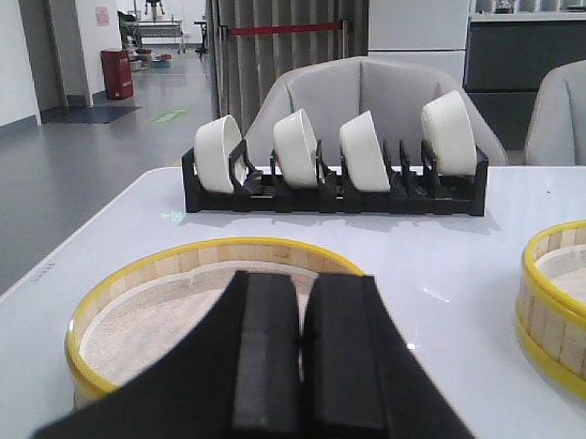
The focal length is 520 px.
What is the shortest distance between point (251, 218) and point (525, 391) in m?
0.41

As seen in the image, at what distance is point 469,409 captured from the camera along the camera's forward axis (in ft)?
1.22

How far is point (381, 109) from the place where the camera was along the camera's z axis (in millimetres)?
1025

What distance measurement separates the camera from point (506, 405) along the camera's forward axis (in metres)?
0.37

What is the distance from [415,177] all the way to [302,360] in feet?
2.33

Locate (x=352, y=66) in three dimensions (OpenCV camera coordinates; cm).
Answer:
(12.1, -30.7, 104.2)

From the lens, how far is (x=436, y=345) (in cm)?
43.9

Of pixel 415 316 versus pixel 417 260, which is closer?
pixel 415 316

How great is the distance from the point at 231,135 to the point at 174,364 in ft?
2.26

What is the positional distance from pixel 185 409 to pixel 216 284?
16.60 inches

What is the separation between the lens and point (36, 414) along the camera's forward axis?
1.258 feet

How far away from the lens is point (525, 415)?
364mm

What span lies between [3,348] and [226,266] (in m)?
0.20

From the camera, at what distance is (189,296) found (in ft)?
1.55

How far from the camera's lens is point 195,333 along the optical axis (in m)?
0.09

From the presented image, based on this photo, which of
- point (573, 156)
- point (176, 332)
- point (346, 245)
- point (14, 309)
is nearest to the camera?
point (176, 332)

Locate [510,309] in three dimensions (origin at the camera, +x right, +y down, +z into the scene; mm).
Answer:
(199, 82, 484)

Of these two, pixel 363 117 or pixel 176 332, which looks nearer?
pixel 176 332

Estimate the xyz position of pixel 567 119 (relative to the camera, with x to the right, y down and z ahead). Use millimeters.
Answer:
(520, -190, 986)

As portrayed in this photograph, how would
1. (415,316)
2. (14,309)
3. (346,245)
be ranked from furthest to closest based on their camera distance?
(346,245), (14,309), (415,316)

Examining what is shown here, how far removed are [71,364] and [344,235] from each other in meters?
0.38

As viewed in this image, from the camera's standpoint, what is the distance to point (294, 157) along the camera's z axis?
27.43 inches

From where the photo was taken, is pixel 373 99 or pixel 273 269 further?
pixel 373 99
